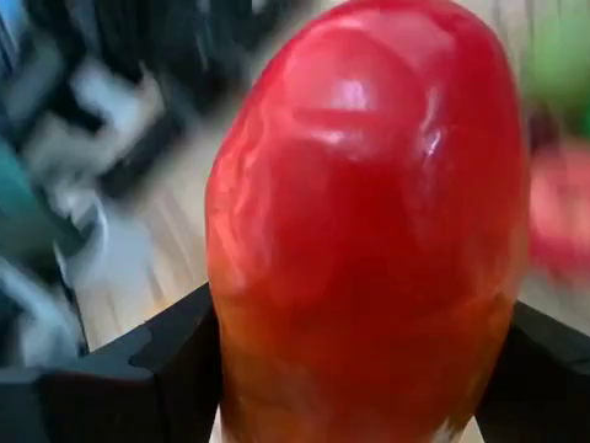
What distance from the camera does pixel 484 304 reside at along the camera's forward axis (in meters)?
0.073

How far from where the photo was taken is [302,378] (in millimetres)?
76

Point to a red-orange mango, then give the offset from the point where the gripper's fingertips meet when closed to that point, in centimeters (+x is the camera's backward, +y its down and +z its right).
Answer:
(371, 215), offset (4.2, -2.0, 0.2)

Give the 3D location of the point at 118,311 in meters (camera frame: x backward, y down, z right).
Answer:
(-0.511, 0.116, -0.227)

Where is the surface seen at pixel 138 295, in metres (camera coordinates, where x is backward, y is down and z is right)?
(-0.503, 0.094, -0.198)

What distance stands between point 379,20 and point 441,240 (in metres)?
0.041

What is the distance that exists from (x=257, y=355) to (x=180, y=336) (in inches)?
0.62

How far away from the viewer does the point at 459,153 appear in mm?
68

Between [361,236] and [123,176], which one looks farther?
[123,176]

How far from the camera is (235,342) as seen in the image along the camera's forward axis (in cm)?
7.9

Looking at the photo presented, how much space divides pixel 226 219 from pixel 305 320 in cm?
2.4

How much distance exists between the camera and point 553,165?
0.240m

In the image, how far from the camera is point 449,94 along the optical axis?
6.8 cm

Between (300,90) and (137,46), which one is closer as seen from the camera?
(300,90)

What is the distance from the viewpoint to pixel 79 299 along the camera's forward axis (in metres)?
0.567

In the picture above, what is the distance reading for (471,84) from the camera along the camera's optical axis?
0.069m

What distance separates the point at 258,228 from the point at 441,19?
50 millimetres
